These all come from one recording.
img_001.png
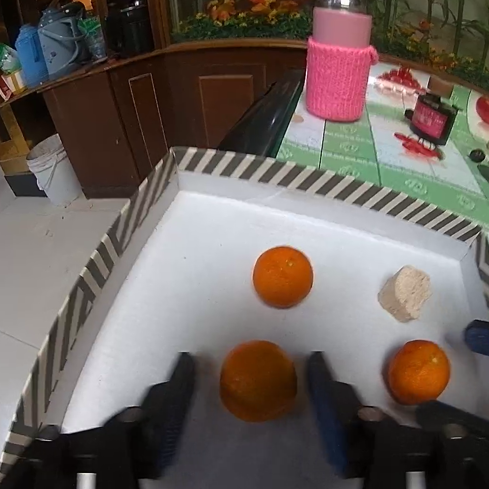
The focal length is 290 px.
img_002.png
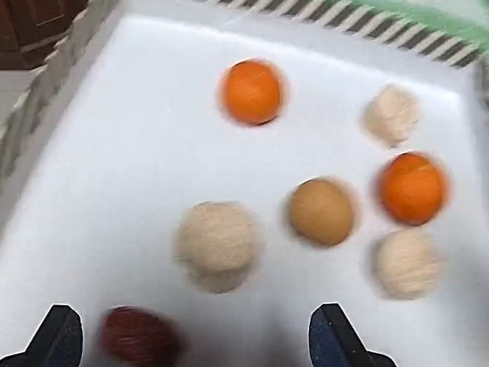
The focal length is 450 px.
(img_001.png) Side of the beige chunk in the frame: right.
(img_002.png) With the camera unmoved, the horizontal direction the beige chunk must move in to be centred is left.
